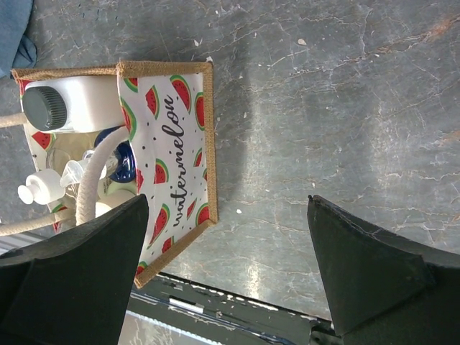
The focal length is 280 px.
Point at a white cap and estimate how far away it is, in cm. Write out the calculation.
Pixel: (42, 188)
Edge pixels: (34, 174), (46, 204)
Span in pixels = sqrt((46 - 34)**2 + (204 - 174)**2) = 32 px
True span ~ 3.0 cm
Depth = focal length * true span / span in pixels = 280 * 3.0 / 32 = 26.2 cm
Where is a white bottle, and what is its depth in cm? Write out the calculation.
Pixel: (70, 104)
Edge pixels: (68, 77), (75, 132)
Span in pixels = sqrt((75 - 68)**2 + (132 - 77)**2) = 55 px
True span ~ 4.4 cm
Depth = focal length * true span / span in pixels = 280 * 4.4 / 55 = 22.4 cm
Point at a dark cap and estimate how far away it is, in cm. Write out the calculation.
Pixel: (45, 111)
Edge pixels: (40, 86), (49, 130)
Span in pixels = sqrt((49 - 40)**2 + (130 - 86)**2) = 45 px
True span ~ 3.4 cm
Depth = focal length * true span / span in pixels = 280 * 3.4 / 45 = 21.2 cm
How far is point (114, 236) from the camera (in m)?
0.107
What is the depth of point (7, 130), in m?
0.549
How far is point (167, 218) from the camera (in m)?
0.303
